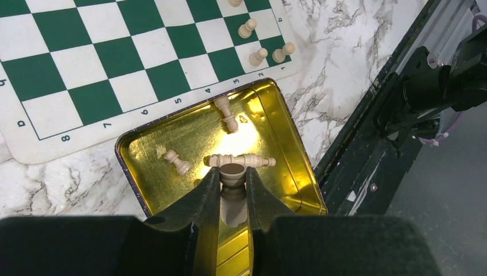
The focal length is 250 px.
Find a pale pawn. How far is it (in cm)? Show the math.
Position in the image: (247, 28)
Edges: (240, 36), (255, 20)
Size in the image = sqrt((255 - 240)**2 + (36 - 20)**2) = 22 px
Actual size ~ 2.7 cm
Distance = focal length * actual size / size in the image = 250 * 2.7 / 22 = 30.7 cm
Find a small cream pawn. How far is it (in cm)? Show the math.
Position in the image: (279, 54)
Edges: (274, 60), (292, 44)
Size in the image = sqrt((292 - 274)**2 + (60 - 44)**2) = 24 px
Actual size ~ 3.2 cm
Distance = focal length * actual size / size in the image = 250 * 3.2 / 24 = 33.3 cm
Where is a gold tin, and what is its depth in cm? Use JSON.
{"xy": [190, 132], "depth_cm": 27.5}
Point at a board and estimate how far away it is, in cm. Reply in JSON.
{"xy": [110, 62], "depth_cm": 25.0}
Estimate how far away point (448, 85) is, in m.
0.35
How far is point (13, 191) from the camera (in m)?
0.21
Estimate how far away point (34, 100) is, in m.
0.22
